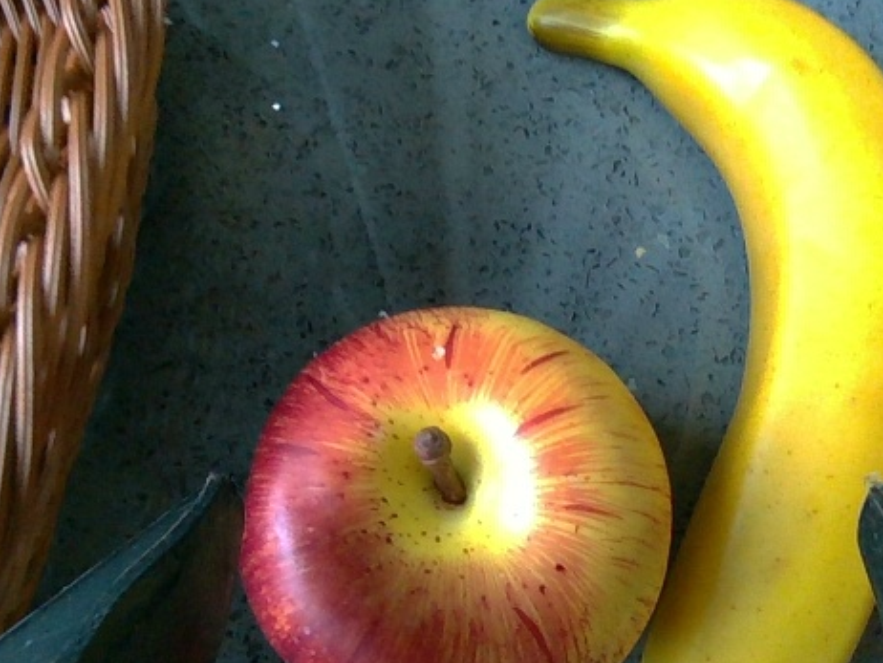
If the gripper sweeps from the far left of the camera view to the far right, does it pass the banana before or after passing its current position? after
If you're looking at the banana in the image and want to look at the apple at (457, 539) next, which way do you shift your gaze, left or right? left
